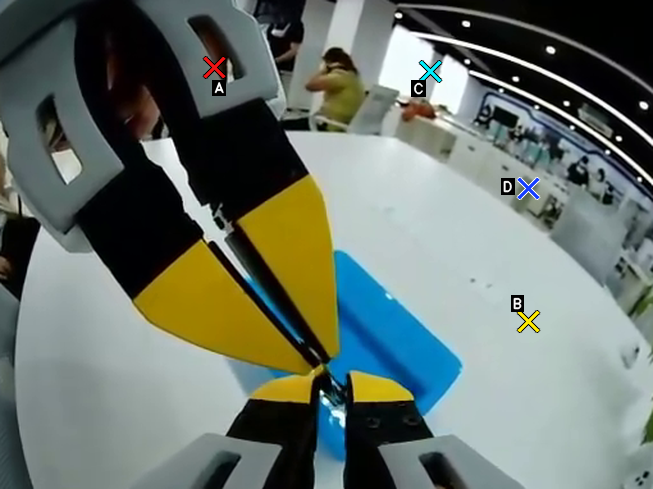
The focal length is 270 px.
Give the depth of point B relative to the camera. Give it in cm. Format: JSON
{"estimate_cm": 32.6}
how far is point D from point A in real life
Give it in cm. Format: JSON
{"estimate_cm": 306.8}
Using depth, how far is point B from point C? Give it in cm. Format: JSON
{"estimate_cm": 555.4}
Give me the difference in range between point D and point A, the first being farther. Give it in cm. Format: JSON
{"estimate_cm": 215.6}
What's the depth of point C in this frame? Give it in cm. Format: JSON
{"estimate_cm": 425.0}
